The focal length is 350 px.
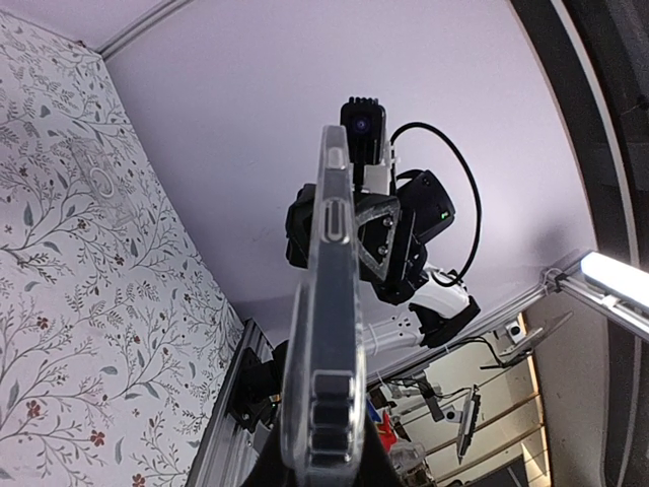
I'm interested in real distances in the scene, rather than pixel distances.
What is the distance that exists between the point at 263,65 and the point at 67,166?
1.469ft

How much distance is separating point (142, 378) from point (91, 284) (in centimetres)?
12.8

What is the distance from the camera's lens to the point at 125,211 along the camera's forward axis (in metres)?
0.490

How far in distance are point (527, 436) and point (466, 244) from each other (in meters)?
5.749

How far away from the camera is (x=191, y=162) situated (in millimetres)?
698

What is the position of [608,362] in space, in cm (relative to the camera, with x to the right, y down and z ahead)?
(282.2, 121.7, 243.5)

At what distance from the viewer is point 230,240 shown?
737 mm

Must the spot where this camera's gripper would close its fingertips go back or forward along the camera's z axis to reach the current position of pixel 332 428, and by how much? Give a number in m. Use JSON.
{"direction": "back", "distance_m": 0.044}

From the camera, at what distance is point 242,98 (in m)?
0.675

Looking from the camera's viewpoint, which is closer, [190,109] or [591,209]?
[190,109]

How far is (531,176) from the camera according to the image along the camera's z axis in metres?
0.729

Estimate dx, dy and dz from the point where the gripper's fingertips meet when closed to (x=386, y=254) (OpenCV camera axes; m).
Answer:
(0.047, -0.041, 0.155)

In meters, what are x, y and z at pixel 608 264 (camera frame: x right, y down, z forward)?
(0.624, 0.055, 0.571)

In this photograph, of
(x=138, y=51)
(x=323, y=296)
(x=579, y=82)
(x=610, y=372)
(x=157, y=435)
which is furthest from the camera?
(x=610, y=372)

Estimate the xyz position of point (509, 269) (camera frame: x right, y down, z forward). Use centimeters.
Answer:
(47.2, 7.7, 78.2)

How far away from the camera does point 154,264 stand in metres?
0.509

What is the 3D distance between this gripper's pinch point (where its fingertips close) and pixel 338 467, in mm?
46

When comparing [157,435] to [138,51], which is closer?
[157,435]

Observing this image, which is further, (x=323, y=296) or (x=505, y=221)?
(x=505, y=221)

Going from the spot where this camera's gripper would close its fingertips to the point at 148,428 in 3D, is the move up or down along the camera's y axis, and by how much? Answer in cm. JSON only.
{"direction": "down", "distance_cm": 16.2}

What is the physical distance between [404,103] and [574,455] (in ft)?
18.116

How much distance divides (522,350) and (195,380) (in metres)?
0.689

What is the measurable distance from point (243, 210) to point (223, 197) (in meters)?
0.053

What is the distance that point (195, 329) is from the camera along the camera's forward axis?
0.536m

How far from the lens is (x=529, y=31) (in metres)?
1.927

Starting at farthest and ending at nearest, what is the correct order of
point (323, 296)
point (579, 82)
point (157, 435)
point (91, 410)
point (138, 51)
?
point (579, 82) > point (138, 51) > point (157, 435) > point (91, 410) > point (323, 296)

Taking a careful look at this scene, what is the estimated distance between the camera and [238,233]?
0.734m
